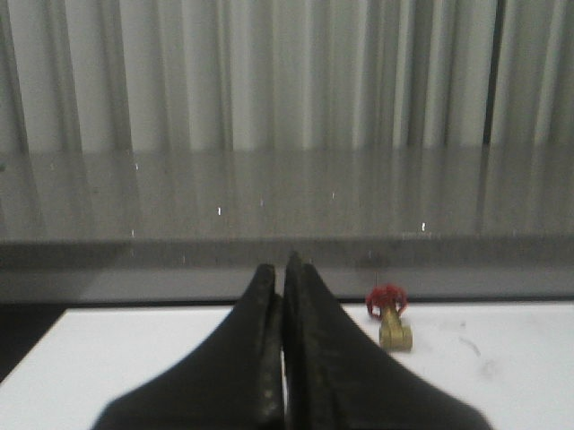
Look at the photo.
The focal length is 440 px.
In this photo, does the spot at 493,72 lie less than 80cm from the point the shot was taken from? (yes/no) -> no
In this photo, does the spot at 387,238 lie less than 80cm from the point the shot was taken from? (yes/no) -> yes
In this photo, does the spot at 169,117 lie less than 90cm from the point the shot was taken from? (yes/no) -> no
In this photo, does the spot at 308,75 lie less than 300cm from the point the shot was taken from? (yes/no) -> yes
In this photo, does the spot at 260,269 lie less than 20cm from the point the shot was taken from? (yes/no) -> yes
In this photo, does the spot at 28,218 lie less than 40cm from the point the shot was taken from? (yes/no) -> no
